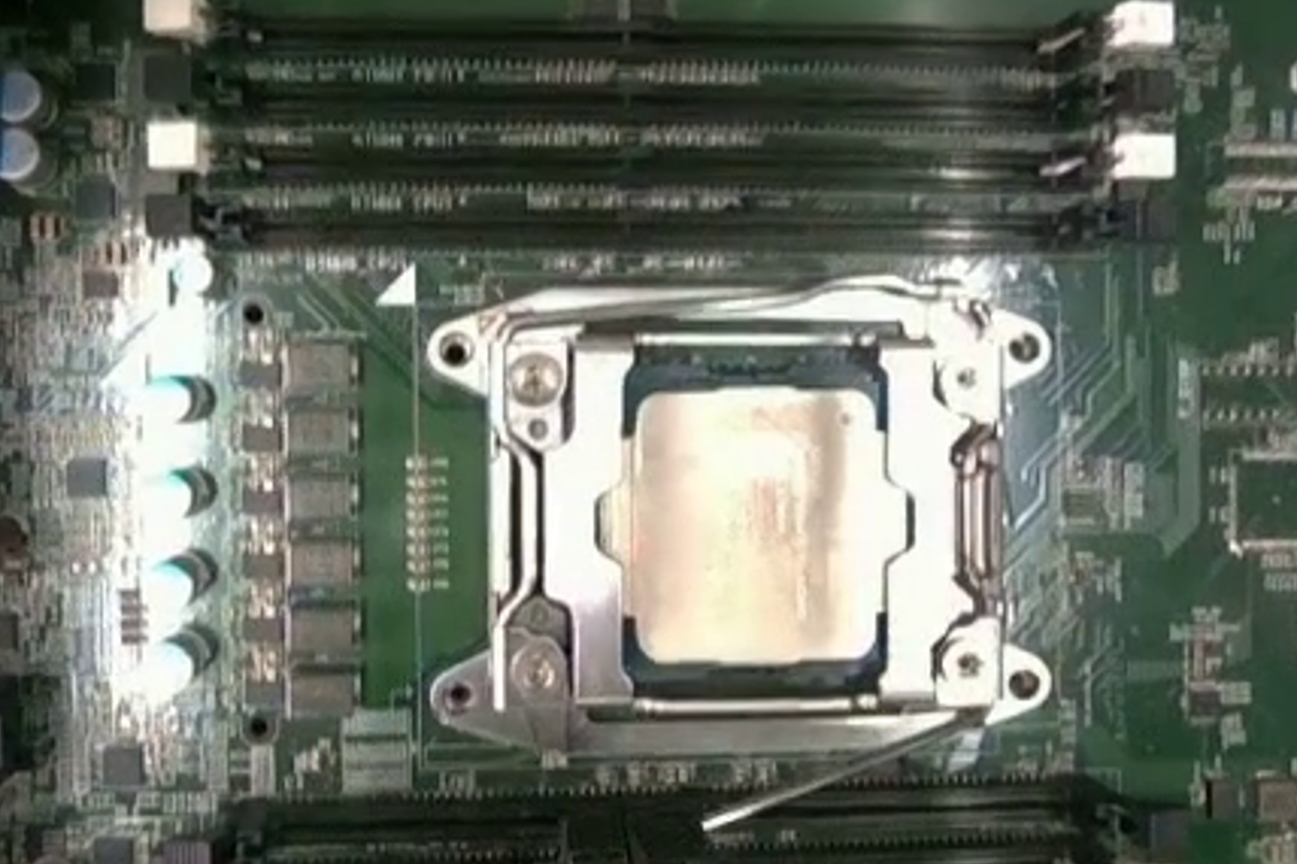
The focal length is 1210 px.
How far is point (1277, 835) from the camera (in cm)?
20.4
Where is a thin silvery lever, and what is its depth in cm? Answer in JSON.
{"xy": [759, 807], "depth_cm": 19.6}
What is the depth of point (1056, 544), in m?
0.201
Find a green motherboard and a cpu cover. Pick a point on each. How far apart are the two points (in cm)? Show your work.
Green motherboard: pixel (1283, 568), depth ≈ 20.4 cm
Cpu cover: pixel (559, 525), depth ≈ 19.0 cm
Difference across the image ≈ 12.4 cm
Depth difference = 20.4 − 19.0 = 1.4 cm
Straight-line distance = √(difference across the image² + depth difference²) = √(12.4² + 1.4²) = 12.5 cm
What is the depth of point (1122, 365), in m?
0.202
